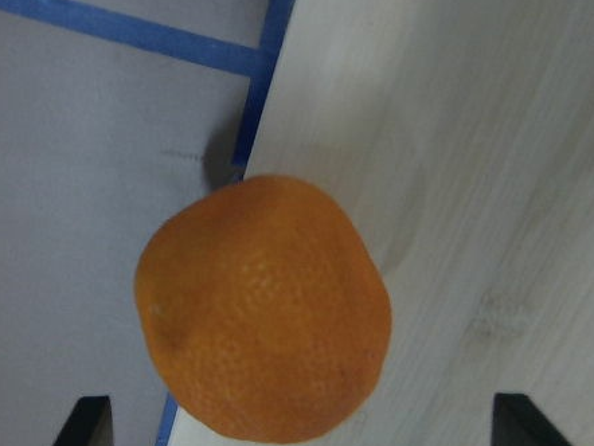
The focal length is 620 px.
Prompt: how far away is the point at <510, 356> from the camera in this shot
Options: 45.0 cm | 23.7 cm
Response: 23.7 cm

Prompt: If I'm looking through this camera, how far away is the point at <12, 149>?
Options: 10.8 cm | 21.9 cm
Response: 21.9 cm

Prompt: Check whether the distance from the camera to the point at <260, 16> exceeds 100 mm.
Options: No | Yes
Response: Yes

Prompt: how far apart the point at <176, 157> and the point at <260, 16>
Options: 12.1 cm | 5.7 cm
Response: 5.7 cm

